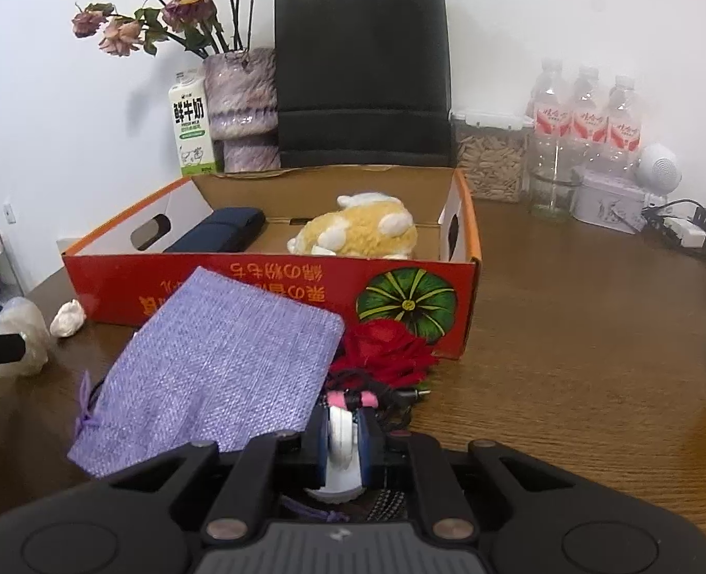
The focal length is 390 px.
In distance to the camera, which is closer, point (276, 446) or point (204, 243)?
point (276, 446)

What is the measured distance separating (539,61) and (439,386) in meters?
0.549

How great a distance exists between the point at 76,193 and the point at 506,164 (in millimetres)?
1126

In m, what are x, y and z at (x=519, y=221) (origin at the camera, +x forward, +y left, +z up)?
(0.453, -0.210, 0.086)

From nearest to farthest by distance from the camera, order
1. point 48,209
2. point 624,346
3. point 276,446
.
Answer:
point 276,446
point 624,346
point 48,209

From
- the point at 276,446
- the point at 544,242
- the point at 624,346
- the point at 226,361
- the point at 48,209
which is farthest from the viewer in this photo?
the point at 48,209

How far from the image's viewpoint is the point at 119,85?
2.313 ft

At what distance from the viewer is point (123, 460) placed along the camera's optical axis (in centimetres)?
13.0

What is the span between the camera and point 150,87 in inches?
27.26

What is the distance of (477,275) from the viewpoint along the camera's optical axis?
0.208 m

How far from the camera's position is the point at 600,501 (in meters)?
0.052

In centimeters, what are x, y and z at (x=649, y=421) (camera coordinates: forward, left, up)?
(17.8, -18.9, -7.9)

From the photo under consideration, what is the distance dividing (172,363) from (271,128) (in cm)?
50.4

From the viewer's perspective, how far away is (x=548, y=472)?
0.067m

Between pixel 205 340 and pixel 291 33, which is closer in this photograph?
pixel 205 340

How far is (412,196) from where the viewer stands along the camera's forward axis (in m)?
0.415

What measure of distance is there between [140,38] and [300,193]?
404 millimetres

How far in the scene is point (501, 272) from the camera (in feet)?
1.112

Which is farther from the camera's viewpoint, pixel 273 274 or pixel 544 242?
pixel 544 242

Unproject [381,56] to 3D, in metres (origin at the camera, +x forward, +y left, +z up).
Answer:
(0.460, -0.041, 0.317)

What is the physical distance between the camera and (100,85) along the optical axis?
0.715 meters

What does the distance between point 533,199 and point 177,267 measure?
446 millimetres

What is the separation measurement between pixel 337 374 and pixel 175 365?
0.082 meters
